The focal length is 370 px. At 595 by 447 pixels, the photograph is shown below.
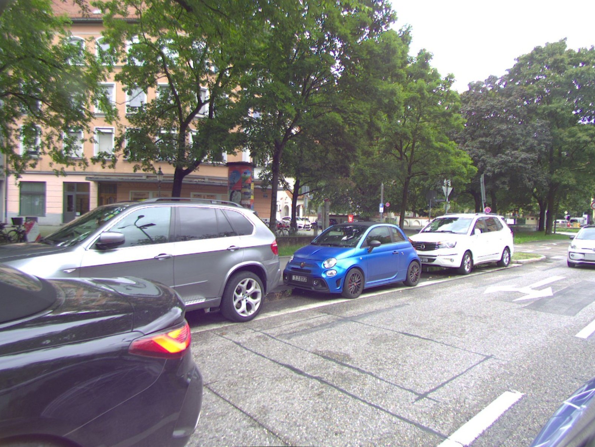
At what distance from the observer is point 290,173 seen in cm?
1672

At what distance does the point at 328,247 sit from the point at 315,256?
0.40 m

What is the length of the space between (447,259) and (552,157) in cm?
3119

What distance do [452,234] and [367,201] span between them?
3667 cm

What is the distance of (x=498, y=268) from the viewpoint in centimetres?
1254

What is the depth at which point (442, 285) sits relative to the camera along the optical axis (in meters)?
8.92

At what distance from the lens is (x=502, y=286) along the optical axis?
29.2ft

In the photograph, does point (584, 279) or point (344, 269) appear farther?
point (584, 279)

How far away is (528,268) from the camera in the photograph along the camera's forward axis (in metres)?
12.5

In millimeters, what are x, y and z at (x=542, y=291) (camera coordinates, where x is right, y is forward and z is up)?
(5380, 8454, -1428)

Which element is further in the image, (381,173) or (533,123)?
(533,123)

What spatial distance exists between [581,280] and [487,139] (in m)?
24.0

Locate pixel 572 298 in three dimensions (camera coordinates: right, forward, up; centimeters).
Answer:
(550, 770, -143)

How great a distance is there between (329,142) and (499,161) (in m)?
20.9

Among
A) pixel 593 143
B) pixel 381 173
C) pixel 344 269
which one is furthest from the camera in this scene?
pixel 593 143

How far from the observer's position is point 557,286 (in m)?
9.07

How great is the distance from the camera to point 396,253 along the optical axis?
8.33m

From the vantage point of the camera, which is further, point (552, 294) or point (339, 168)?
point (339, 168)

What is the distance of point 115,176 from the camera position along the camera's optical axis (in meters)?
28.2

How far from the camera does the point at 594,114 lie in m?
34.4

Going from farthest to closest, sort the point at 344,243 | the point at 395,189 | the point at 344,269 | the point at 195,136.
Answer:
the point at 395,189 → the point at 195,136 → the point at 344,243 → the point at 344,269

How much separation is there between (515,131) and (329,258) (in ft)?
94.5

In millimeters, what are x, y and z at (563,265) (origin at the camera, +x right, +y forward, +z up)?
(9359, 13570, -1433)
